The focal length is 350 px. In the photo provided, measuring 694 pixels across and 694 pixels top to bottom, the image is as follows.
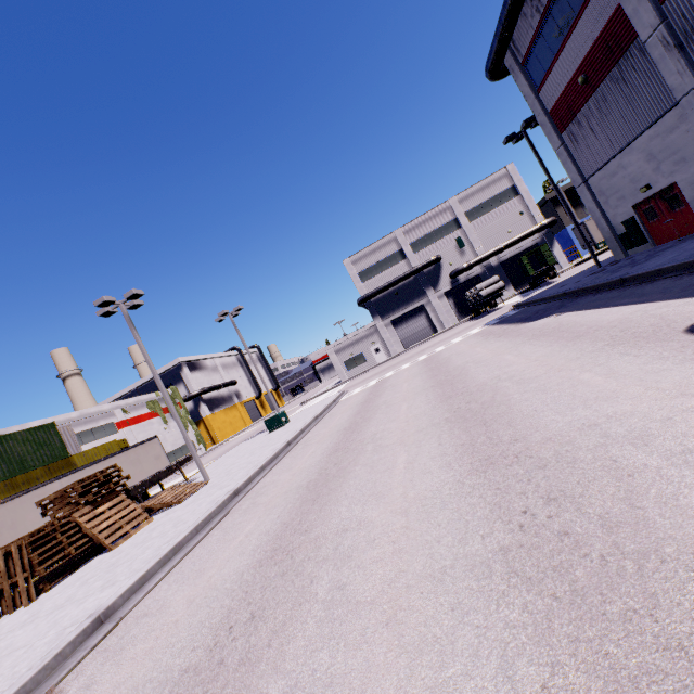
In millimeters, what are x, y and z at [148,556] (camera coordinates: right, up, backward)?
(-4870, -5135, -8492)

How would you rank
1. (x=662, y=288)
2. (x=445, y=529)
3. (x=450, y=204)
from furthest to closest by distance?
(x=450, y=204) > (x=662, y=288) > (x=445, y=529)

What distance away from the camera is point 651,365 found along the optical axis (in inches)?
213

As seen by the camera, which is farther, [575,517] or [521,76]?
[521,76]

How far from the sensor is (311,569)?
462 cm

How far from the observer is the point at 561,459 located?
419 cm

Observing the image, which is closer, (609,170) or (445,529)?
(445,529)

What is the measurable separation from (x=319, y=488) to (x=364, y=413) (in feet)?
22.6

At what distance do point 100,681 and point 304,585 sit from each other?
3072mm

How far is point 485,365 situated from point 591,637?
33.1 feet

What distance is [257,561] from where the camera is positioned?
18.8ft

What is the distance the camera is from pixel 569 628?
7.48ft

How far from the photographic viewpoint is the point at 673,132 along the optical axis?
543 inches

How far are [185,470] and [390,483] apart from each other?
126 feet

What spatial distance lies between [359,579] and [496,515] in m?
1.68

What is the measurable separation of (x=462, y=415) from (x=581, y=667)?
582 cm

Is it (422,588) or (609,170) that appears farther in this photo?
(609,170)

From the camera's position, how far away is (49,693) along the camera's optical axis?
194 inches

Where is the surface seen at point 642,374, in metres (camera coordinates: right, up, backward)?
(4.49, -0.42, -5.27)

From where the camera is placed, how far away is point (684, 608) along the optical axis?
6.77ft

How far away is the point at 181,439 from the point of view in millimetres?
50062

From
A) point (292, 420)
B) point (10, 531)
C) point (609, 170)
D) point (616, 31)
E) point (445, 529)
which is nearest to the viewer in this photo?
point (445, 529)

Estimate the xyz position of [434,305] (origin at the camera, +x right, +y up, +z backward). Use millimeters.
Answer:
(11721, 5606, -46594)
